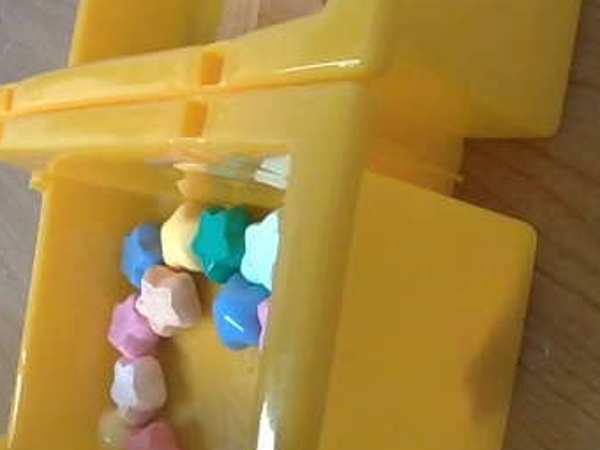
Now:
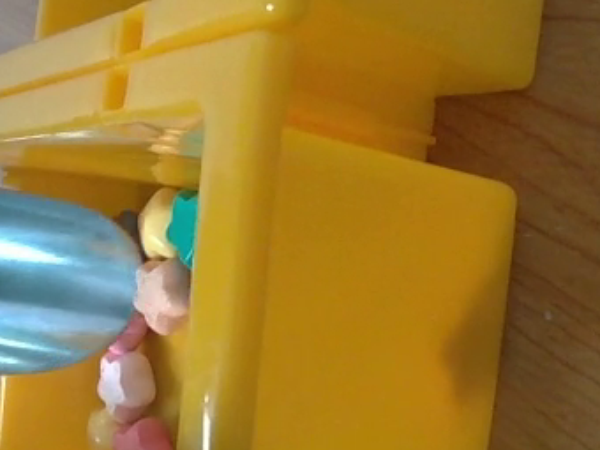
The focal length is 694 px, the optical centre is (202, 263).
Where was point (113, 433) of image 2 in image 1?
[125, 434]
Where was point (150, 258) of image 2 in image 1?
[168, 268]
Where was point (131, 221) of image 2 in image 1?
[152, 232]
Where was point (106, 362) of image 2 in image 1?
[120, 366]
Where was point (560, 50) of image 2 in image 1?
[573, 112]
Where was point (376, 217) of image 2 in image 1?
[409, 256]
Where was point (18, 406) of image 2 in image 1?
[32, 405]
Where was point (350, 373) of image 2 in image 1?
[377, 393]
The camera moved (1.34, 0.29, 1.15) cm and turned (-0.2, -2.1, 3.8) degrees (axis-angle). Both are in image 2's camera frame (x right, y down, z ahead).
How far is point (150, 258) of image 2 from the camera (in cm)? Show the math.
In image 1: (168, 268)
Lens distortion: small
With the camera's turn undone = (168, 268) rotated by (0.2, 2.1, -3.8) degrees = (194, 267)
Shift in x = 194 − 150 = 44 px
Pixels from centre = 194 − 202 = -8 px
Depth = (focal length × move right − pixels from centre × move ahead) ÷ shift = (694 × 1.34 − (-8) × 1.15) ÷ 44 = (929.96 − (-9.2)) ÷ 44 = 939.16 ÷ 44 = 21.3 cm
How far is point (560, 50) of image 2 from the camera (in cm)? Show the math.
In image 1: (573, 112)
Lens distortion: small
With the camera's turn undone = (573, 112) rotated by (0.2, 2.1, -3.8) degrees = (595, 81)
Shift in x = 595 − 560 = 35 px
Pixels from centre = 595 − 202 = 393 px
Depth = (focal length × move right − pixels from centre × move ahead) ÷ shift = (694 × 1.34 − 393 × 1.15) ÷ 35 = (929.96 − 451.95) ÷ 35 = 478.01 ÷ 35 = 13.7 cm
